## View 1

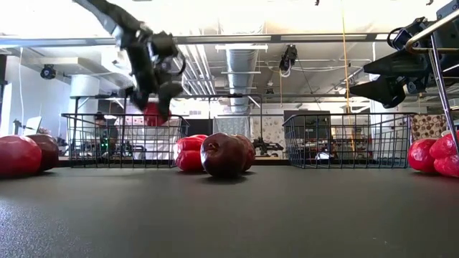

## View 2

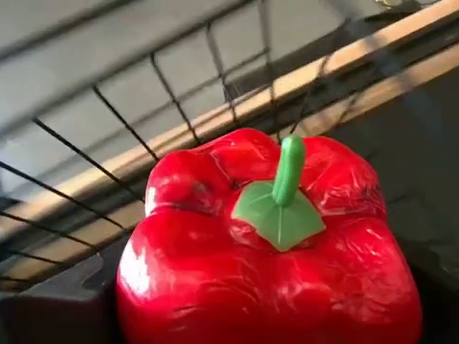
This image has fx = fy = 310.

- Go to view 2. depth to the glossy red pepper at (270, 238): 7.1 centimetres.
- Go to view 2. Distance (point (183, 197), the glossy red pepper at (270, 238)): 2.3 centimetres.
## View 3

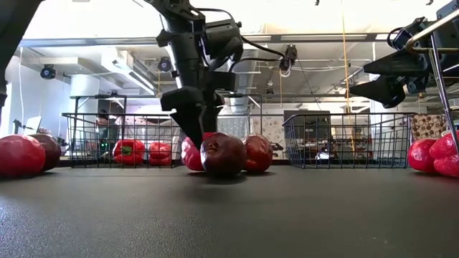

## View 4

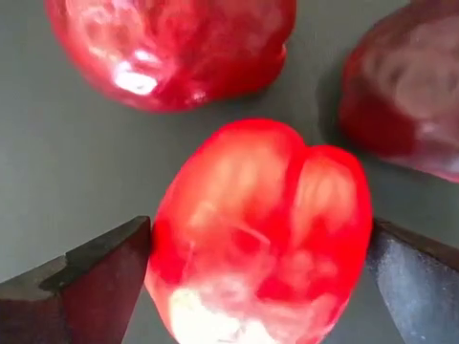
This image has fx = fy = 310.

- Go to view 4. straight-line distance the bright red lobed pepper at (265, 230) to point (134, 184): 9.9 centimetres.
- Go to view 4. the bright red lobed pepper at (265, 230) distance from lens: 8.6 centimetres.
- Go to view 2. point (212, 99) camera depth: 26.8 centimetres.
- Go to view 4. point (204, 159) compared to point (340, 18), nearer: Point (204, 159).
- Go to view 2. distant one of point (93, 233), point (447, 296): Point (93, 233).
